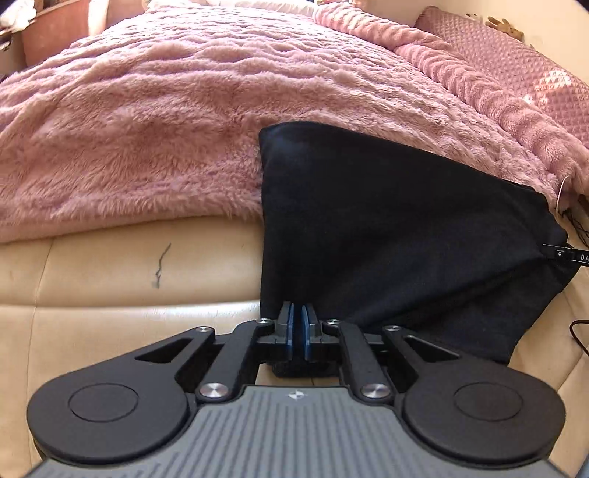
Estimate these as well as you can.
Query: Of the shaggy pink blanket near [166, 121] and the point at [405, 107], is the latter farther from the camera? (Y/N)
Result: Y
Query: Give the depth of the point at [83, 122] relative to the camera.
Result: 0.189 meters
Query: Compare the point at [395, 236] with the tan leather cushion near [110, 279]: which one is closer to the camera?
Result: the tan leather cushion near [110, 279]
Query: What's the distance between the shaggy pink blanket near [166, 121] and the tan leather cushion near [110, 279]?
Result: 0.145 meters
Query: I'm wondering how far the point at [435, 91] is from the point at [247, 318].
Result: 0.637 meters
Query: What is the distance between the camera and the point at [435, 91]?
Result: 0.500 meters
